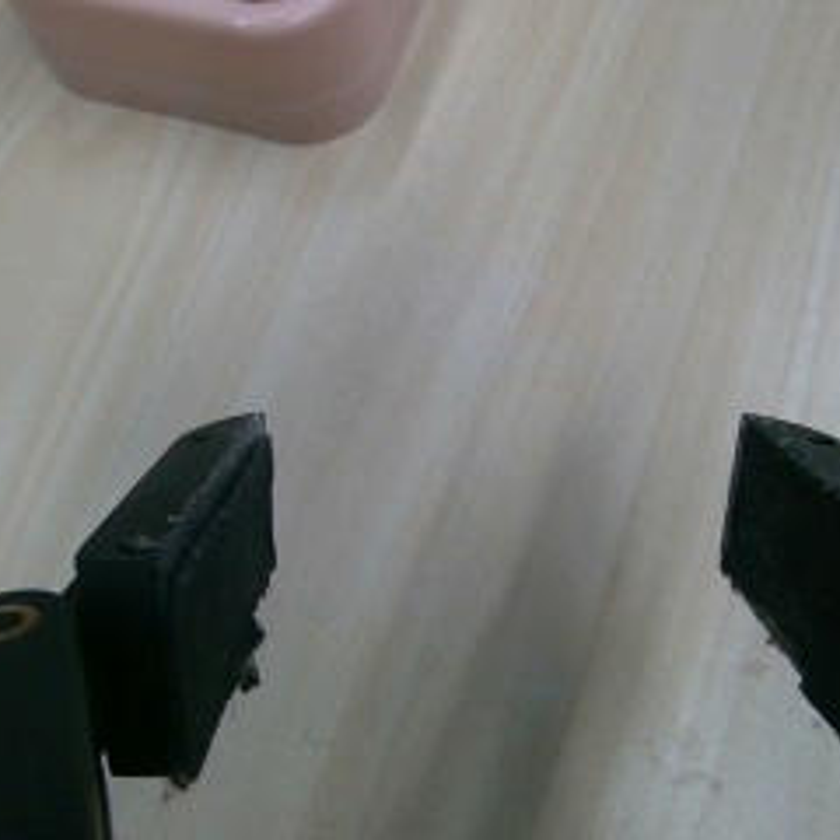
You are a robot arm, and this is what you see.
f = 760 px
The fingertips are 3.8 cm off the table.
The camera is 15.0 cm above the table.
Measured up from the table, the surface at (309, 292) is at 0.0 cm.
